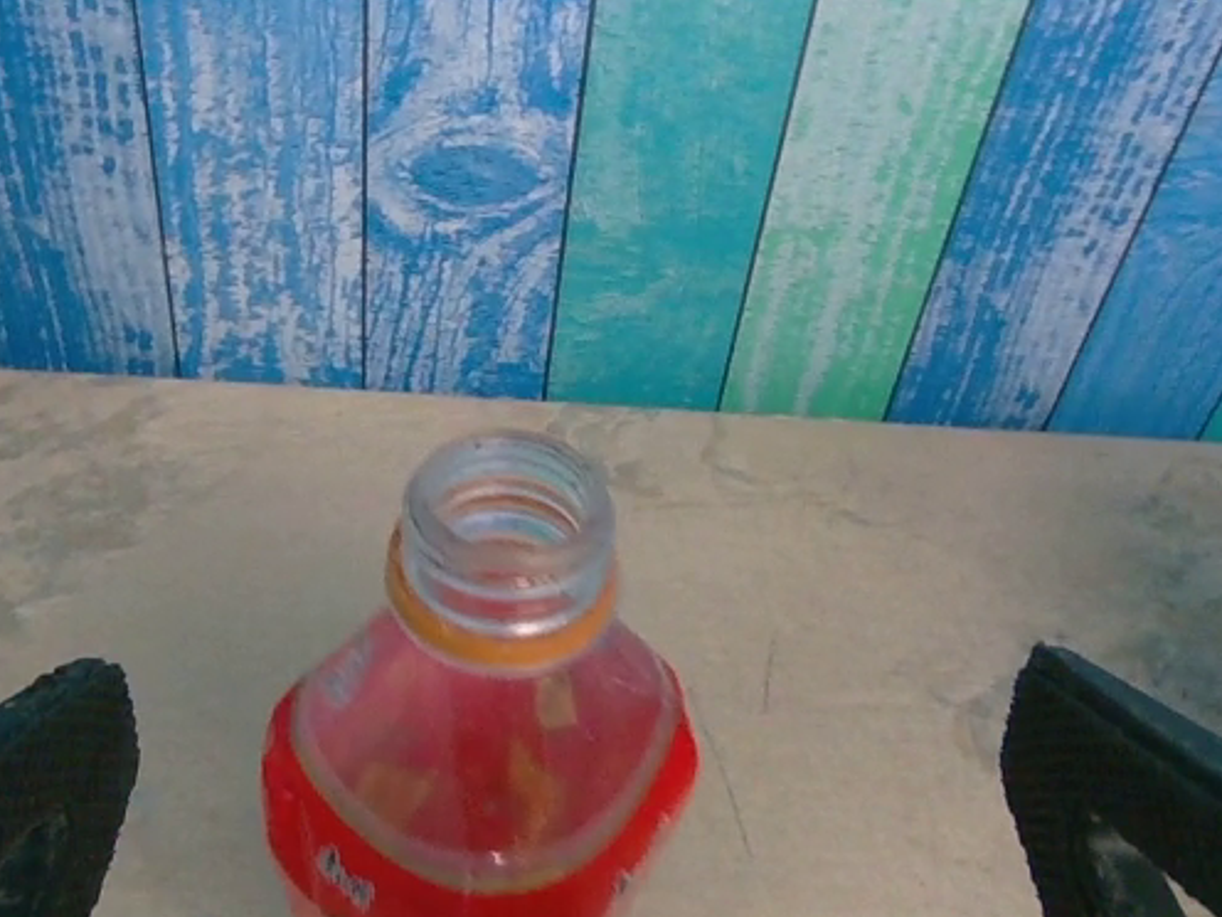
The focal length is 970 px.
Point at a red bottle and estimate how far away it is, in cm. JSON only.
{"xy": [486, 770], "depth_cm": 12.8}
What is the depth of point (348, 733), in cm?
13.5
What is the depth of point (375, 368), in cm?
50.3
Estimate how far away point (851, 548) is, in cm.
43.2
